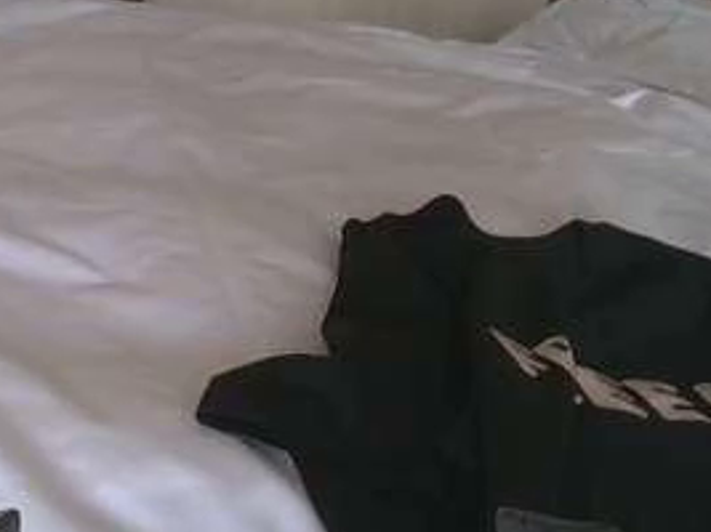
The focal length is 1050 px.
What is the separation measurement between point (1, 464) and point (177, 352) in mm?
142

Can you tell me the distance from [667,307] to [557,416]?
199 millimetres

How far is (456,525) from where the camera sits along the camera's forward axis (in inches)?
17.98

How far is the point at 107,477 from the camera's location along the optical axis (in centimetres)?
43.6

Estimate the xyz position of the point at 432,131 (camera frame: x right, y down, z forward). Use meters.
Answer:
(0.078, -0.140, 1.129)

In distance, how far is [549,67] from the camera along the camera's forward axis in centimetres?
165.6

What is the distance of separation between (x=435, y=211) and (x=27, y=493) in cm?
41.9

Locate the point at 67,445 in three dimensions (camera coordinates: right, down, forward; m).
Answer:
(-0.128, 0.080, 0.453)

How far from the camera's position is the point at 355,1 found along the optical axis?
12.566 ft

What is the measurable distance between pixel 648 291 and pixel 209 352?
324 millimetres

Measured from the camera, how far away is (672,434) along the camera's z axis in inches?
22.44

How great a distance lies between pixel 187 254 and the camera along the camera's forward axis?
675 mm

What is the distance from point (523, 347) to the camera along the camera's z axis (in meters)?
0.632

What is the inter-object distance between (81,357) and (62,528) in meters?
0.142

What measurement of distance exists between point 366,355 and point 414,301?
0.090m

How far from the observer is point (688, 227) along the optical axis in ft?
3.100

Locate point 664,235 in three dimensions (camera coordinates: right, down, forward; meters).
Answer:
(0.251, -0.024, 0.911)

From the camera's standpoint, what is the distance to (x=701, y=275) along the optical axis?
2.516 ft
